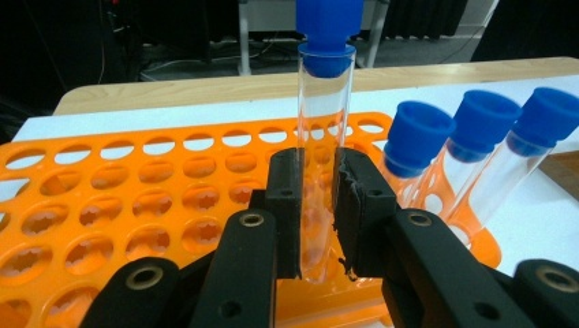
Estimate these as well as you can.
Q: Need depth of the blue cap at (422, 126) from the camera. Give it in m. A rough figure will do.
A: 0.08 m
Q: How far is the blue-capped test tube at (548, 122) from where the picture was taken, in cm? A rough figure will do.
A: 9 cm
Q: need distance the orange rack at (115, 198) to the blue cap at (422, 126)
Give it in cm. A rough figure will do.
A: 14 cm
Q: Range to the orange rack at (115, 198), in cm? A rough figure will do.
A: 14 cm
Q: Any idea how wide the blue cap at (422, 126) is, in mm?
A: 14 mm
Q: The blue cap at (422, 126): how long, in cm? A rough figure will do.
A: 2 cm
